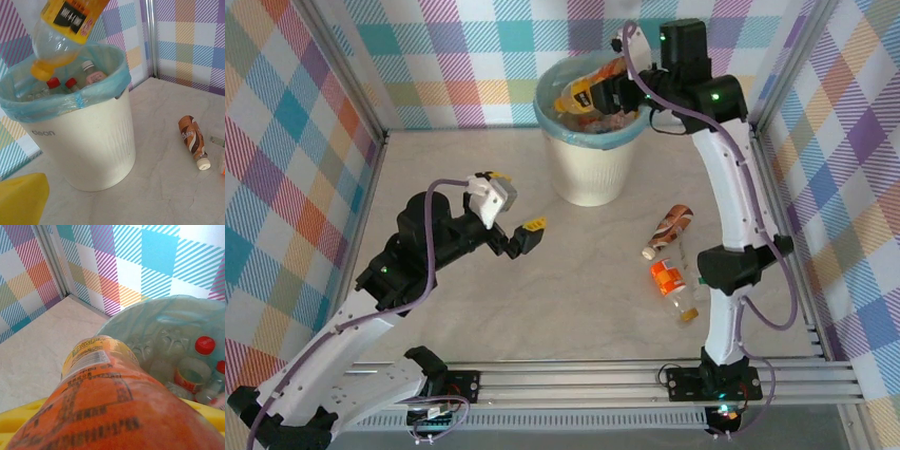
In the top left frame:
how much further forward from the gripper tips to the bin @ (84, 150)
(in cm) 22.9 centimeters
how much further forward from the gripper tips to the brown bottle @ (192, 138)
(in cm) 35.8 centimeters
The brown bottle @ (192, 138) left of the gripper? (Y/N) N
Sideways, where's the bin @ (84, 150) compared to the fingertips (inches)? left 4.2 inches
